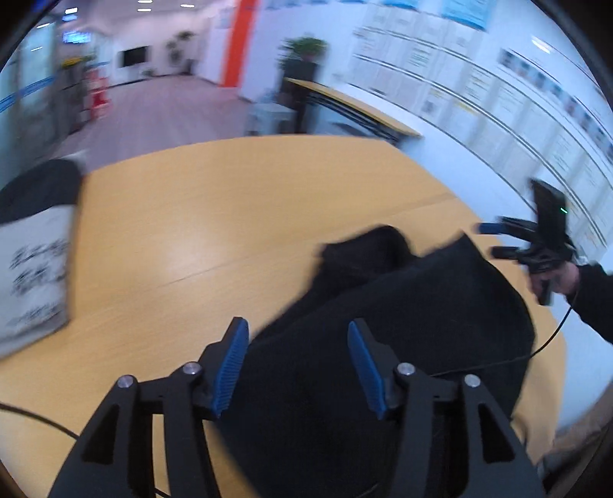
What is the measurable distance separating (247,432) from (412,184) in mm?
712

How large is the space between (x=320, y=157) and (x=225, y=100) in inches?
139.18

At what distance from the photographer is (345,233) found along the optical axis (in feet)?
1.252

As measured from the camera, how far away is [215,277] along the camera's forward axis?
0.271m

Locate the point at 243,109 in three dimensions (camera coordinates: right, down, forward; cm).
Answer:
(-77.6, -215.1, 274.8)

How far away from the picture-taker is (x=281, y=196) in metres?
0.403

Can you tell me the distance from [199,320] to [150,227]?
168 mm

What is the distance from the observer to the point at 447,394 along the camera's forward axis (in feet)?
0.202

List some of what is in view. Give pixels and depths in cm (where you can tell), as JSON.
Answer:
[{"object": "black fleece garment", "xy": [402, 307]}, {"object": "round wooden table", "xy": [238, 199], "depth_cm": 37.1}]

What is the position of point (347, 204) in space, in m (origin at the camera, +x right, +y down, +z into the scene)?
(0.095, -0.113, 0.443)

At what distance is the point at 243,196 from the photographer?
37.9 cm

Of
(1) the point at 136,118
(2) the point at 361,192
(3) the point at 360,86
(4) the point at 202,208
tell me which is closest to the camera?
(4) the point at 202,208

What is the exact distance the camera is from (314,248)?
34.1 centimetres

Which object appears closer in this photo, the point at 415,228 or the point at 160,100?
the point at 415,228

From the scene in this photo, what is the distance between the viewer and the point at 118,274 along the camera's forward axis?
9.18 inches

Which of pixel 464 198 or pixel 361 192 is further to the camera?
pixel 464 198

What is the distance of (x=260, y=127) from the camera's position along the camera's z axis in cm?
172.8

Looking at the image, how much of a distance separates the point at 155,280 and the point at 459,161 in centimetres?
172.3
